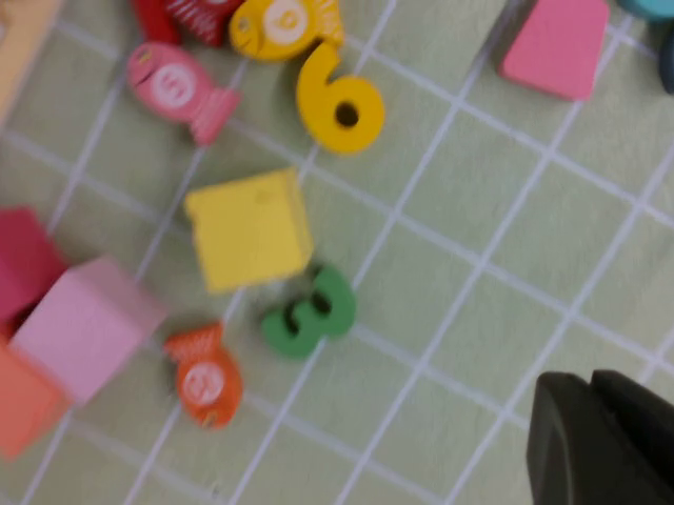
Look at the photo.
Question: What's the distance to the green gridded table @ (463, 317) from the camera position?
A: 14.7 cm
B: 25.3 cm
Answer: B

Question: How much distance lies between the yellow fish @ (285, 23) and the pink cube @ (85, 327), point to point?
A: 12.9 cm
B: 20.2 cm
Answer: A

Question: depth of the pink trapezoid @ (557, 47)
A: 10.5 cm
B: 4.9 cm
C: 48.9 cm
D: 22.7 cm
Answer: D

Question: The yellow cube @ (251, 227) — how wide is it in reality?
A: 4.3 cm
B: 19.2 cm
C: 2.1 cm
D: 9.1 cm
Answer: A

